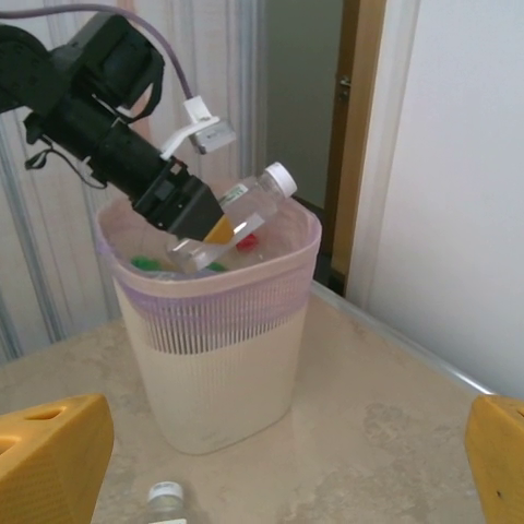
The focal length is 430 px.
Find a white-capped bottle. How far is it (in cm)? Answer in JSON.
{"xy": [165, 497], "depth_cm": 49.9}
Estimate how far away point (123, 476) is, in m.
0.555
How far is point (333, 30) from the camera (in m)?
2.226
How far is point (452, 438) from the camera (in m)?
0.624
